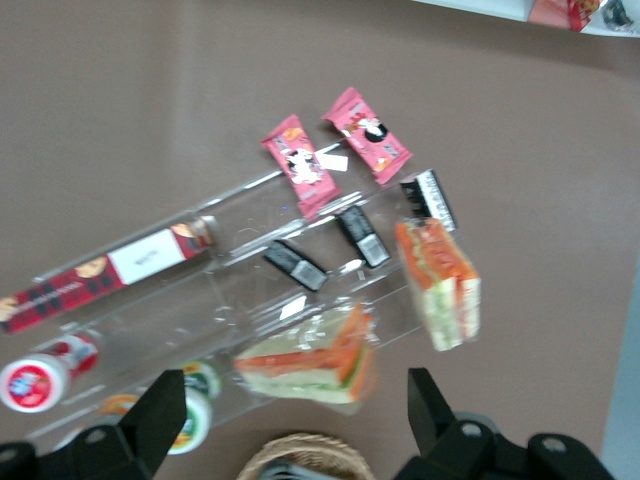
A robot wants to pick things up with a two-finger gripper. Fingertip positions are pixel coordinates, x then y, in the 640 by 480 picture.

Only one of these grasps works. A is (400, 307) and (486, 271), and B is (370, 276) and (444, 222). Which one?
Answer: A

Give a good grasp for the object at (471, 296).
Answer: [[401, 310], [489, 276]]

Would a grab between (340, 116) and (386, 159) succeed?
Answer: No

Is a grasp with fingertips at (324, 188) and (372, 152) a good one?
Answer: No

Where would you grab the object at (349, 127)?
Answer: [[333, 144], [393, 132]]

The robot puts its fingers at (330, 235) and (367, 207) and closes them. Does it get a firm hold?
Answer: Yes

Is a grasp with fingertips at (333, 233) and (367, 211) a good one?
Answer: Yes

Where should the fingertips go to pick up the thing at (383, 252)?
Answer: [[328, 244], [375, 206]]

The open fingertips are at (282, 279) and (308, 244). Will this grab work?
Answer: Yes

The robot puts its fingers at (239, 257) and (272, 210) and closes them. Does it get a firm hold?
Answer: No

